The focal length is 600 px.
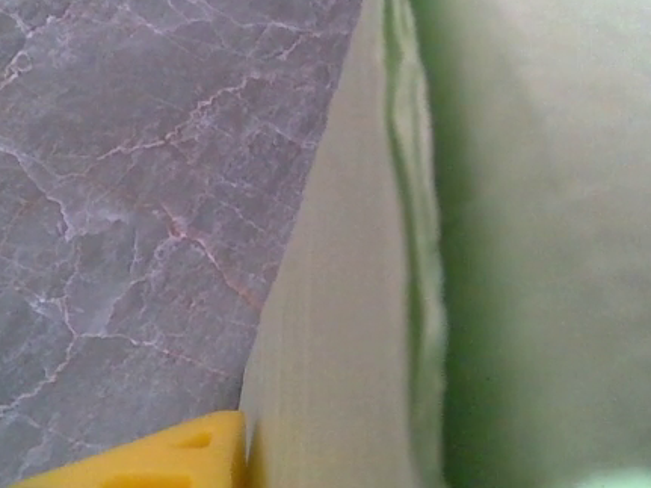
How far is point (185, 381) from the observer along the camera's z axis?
0.125 meters

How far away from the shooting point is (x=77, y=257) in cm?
13.0

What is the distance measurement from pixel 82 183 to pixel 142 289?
31 millimetres

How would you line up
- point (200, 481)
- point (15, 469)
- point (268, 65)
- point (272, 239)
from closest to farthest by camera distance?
point (200, 481) → point (15, 469) → point (272, 239) → point (268, 65)

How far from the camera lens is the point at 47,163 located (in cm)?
13.7

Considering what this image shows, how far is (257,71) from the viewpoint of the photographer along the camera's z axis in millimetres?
161

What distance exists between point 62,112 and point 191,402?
0.259 feet

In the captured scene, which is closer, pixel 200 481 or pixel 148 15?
pixel 200 481

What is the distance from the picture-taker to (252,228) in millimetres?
142

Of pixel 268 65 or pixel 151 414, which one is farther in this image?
pixel 268 65

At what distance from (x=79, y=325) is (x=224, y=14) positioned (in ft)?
0.318

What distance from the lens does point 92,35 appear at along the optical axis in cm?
15.4

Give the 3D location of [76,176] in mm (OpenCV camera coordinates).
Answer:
(-60, -16, 137)

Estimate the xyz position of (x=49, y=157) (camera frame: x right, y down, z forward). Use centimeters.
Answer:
(-6.7, -2.1, 13.8)

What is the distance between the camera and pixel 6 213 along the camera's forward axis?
13.0 cm

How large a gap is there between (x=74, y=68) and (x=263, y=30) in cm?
5.4

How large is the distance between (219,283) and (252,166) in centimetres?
3.2

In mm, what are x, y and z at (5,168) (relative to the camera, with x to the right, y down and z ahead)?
(-76, -18, 134)

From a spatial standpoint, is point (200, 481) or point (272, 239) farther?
point (272, 239)

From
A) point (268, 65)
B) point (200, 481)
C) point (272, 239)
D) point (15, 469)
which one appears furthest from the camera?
point (268, 65)

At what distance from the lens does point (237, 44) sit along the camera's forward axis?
0.163 m

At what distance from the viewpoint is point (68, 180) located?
0.448 feet

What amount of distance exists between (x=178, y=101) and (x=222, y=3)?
38 mm
